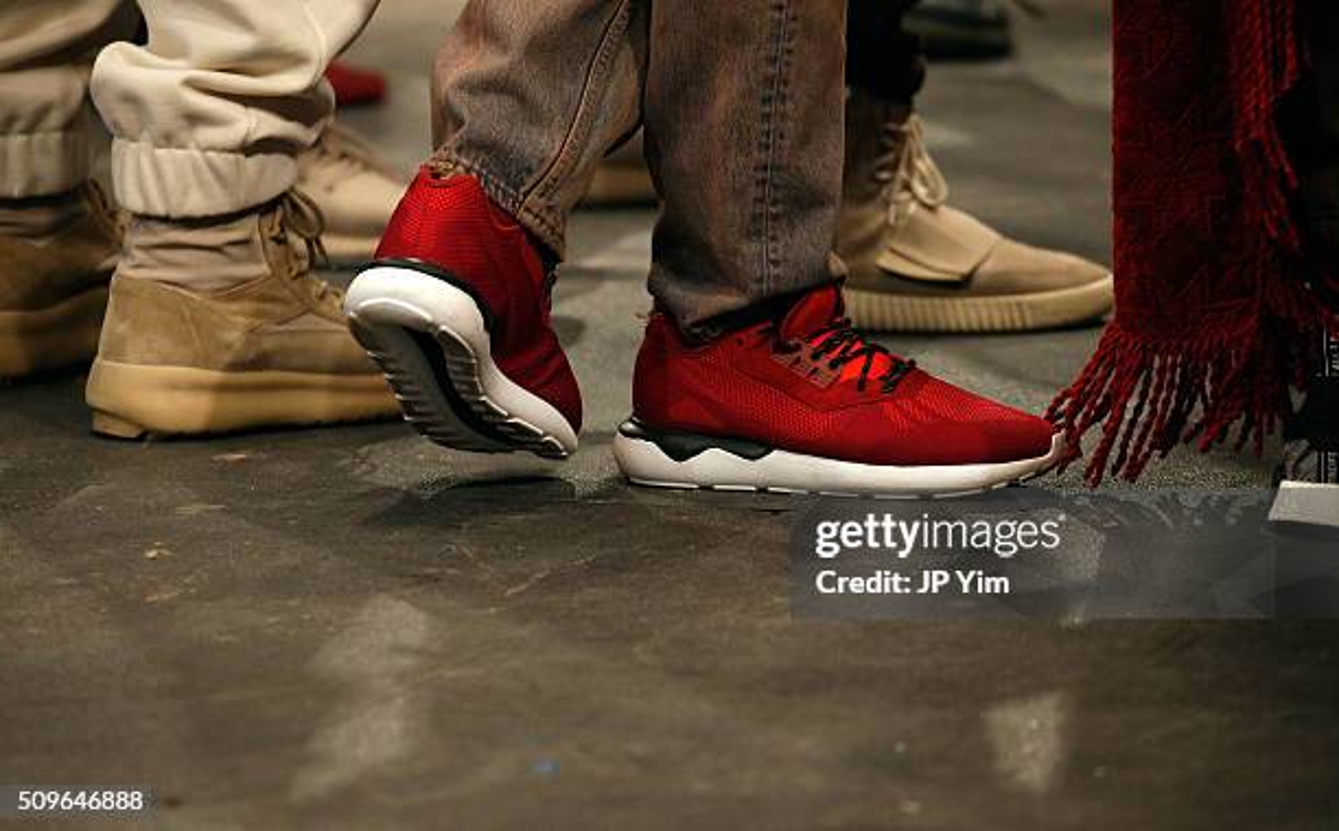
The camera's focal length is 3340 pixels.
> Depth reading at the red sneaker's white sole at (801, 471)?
7.2 ft
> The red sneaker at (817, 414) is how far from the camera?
7.2 ft
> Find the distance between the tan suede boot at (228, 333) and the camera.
7.8 ft
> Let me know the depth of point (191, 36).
7.6 ft
